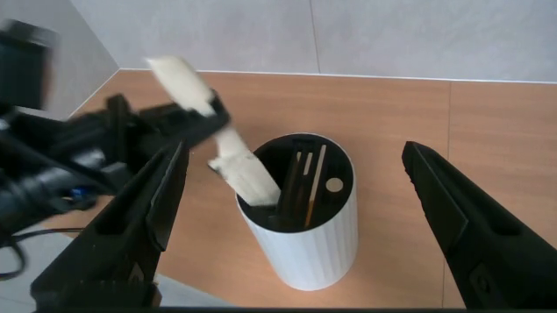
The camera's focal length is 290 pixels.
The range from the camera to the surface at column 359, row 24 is 65.9 centimetres.
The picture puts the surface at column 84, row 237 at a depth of 6.9 centimetres.
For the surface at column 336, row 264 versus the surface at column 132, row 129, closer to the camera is the surface at column 132, row 129.
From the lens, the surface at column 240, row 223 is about 55.8 centimetres away.
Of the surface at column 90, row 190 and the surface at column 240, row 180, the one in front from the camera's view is the surface at column 90, row 190.
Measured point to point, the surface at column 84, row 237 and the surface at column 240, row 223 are 50.2 centimetres apart.
